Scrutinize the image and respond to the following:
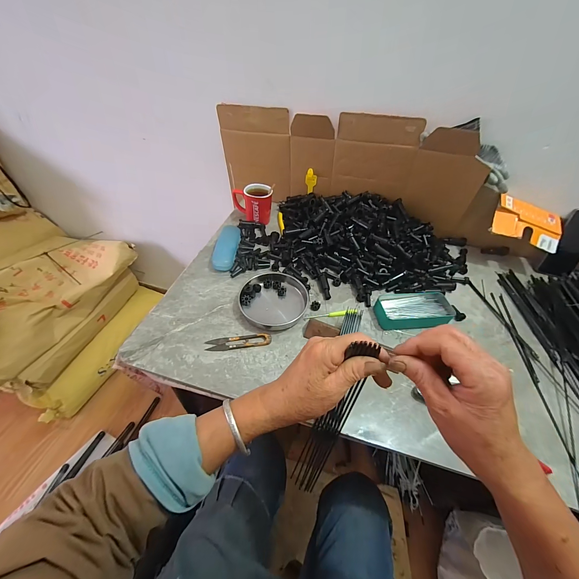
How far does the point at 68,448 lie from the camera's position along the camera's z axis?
1077 millimetres

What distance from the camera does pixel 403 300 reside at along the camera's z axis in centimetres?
57.6

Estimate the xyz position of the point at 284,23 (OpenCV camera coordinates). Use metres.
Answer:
(-0.018, -0.934, 0.920)

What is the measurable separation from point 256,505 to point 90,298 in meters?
0.974

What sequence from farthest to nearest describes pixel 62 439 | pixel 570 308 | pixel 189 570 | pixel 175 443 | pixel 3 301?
pixel 62 439 → pixel 3 301 → pixel 570 308 → pixel 189 570 → pixel 175 443

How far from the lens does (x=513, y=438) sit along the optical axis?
199mm

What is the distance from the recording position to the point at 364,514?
0.505 meters

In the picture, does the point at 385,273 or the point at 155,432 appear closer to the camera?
the point at 155,432

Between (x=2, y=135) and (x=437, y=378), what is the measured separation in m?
1.713

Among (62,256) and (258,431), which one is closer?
(258,431)

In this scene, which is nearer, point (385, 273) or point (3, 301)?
point (385, 273)

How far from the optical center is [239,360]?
0.465 metres

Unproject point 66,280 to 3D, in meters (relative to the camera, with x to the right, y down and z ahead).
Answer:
(-0.906, -0.037, 1.065)

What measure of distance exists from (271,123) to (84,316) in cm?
101.1

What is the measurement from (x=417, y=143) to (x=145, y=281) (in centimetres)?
136.9

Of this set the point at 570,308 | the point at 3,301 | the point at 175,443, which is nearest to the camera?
the point at 175,443

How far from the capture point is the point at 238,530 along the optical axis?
438 mm

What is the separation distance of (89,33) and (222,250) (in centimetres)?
114.3

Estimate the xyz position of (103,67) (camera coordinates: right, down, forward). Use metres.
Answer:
(-0.761, -0.906, 1.070)

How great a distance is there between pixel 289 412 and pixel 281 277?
0.380 metres

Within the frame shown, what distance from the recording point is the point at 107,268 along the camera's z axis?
3.607ft

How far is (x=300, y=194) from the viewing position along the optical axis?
822 millimetres

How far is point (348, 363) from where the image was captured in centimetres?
26.0
